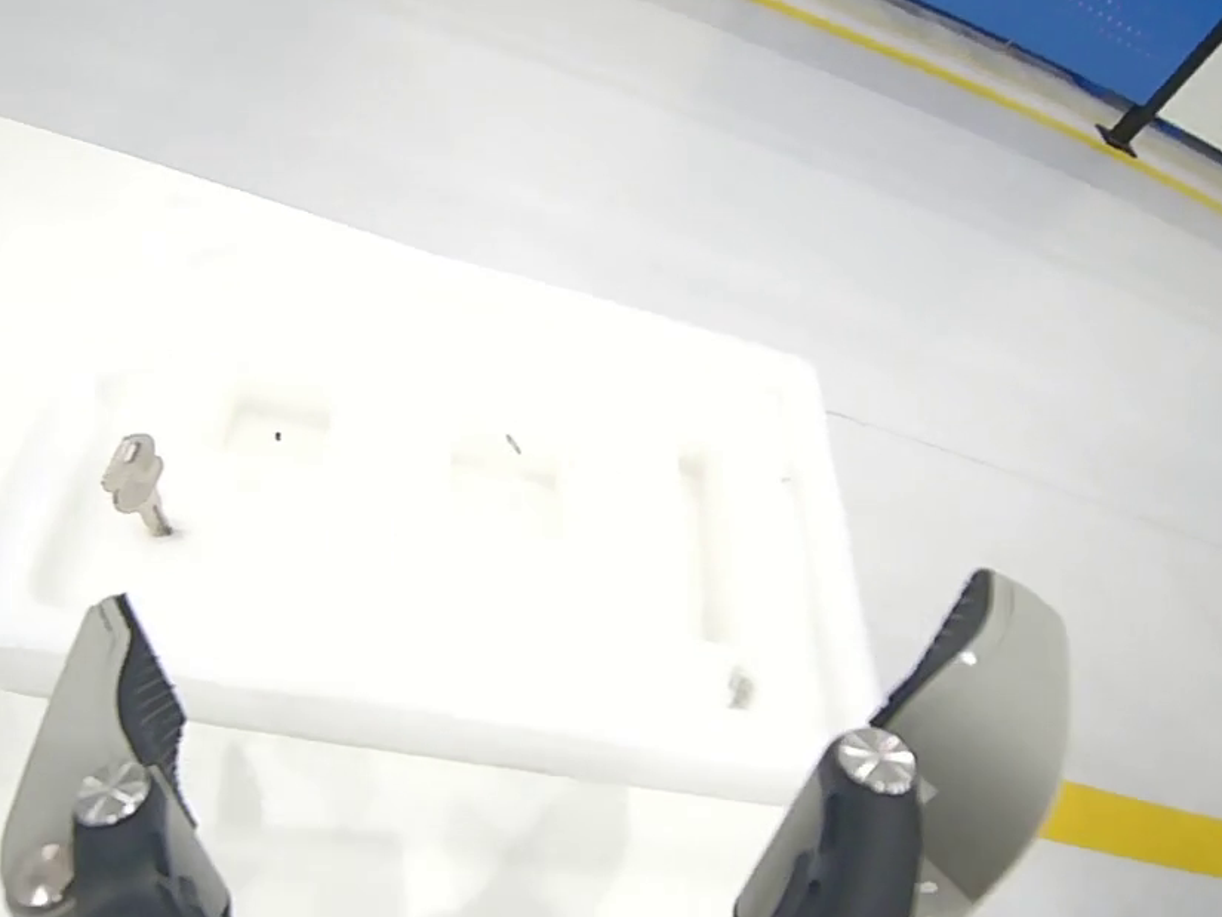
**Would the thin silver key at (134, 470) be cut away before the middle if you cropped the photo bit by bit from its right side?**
No.

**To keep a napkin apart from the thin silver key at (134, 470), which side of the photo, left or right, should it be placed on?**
Right.

